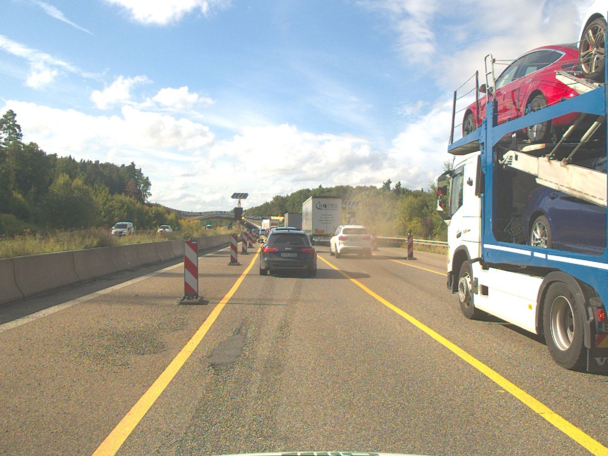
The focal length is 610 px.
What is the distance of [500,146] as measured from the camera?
894cm

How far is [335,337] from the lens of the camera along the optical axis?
28.3 ft

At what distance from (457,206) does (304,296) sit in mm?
4058

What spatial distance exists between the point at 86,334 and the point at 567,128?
23.2 feet

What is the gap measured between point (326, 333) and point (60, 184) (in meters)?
76.6

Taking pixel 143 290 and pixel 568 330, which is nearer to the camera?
pixel 568 330

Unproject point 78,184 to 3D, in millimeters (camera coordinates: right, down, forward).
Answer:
(-29095, -5288, 78742)

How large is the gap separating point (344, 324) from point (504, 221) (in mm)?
2904

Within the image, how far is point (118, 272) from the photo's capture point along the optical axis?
19.6m

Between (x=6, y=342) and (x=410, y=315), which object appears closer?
(x=6, y=342)

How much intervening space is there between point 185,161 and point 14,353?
590 centimetres

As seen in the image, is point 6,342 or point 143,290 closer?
point 6,342

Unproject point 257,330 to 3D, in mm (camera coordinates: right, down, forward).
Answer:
(-710, 1470, 9256)

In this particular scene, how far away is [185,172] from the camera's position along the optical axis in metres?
12.5

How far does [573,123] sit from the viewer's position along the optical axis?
784cm

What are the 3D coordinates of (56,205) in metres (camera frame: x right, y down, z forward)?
(-31.26, -2.66, 77.21)

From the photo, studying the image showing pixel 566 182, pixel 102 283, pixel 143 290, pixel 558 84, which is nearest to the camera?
pixel 566 182

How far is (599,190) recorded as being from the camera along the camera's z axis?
651 cm

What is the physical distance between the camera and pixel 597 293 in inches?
249

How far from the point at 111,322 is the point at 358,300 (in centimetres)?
546

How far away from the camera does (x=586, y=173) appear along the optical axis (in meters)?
6.75

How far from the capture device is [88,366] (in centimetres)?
663

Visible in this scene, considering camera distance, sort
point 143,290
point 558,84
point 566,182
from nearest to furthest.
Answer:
point 566,182 → point 558,84 → point 143,290
